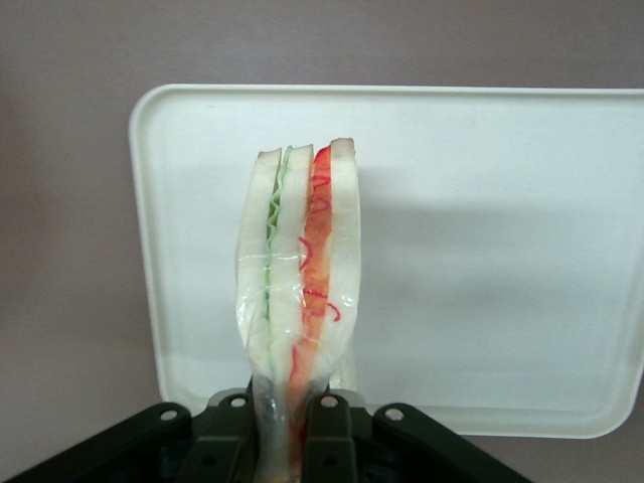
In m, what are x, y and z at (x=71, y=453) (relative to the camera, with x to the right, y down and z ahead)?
(-0.062, 0.051, 0.095)

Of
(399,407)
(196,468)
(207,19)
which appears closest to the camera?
(196,468)

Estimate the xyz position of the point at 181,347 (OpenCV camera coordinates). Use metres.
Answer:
(-0.117, 0.083, 0.319)

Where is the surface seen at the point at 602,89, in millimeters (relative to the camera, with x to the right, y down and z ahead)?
(181, -103, 253)

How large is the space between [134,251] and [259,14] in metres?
0.192

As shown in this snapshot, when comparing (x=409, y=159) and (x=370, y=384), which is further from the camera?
(x=370, y=384)

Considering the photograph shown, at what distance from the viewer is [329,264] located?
5.60 inches

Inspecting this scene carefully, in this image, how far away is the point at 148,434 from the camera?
0.330 feet

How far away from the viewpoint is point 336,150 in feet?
0.587

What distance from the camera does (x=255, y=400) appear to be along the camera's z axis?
120mm

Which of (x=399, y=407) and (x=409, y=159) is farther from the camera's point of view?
(x=409, y=159)

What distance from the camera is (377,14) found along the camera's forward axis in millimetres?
248

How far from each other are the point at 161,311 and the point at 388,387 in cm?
19.4

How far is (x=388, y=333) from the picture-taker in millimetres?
307

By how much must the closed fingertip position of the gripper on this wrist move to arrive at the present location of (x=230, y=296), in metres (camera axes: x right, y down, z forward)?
(-0.061, -0.014, 0.141)

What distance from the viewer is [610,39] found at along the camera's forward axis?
0.246 meters

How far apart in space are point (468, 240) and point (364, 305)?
0.091 meters

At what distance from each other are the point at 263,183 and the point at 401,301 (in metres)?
0.169

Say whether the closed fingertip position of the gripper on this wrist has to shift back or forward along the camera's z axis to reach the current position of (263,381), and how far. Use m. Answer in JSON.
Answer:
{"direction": "back", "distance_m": 0.037}

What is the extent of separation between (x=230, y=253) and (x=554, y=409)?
0.958 ft

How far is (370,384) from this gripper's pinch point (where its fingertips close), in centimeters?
17.6

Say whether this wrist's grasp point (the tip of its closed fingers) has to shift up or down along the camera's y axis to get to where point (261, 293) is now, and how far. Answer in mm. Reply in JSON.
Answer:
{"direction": "up", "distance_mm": 36}

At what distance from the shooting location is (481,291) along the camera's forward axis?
29.4cm

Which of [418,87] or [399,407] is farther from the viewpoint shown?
[418,87]

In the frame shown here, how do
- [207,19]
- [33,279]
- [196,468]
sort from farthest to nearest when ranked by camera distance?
[33,279]
[207,19]
[196,468]

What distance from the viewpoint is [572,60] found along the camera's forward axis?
0.250 metres

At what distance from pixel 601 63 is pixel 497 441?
0.297 m
